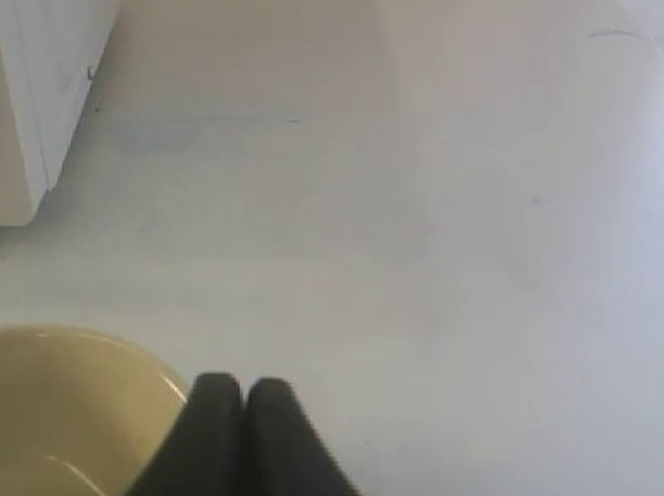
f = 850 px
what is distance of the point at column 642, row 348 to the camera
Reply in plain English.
The image puts the point at column 642, row 348 at a depth of 33.9 cm.
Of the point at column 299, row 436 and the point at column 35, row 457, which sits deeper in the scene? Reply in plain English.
Between the point at column 35, row 457 and the point at column 299, row 436, the one that lies farther from the camera is the point at column 35, row 457.
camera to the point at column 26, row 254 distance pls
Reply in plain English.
Relative to the camera, the point at column 26, row 254 sits at a depth of 38.0 cm.
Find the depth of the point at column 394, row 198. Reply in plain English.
The camera sees the point at column 394, row 198 at a depth of 41.6 cm.
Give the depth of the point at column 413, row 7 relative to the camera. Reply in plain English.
Along the camera's viewing axis, the point at column 413, row 7 is 59.8 cm out.
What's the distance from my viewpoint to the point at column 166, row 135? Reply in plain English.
The camera is separated from the point at column 166, row 135 by 46.4 cm.
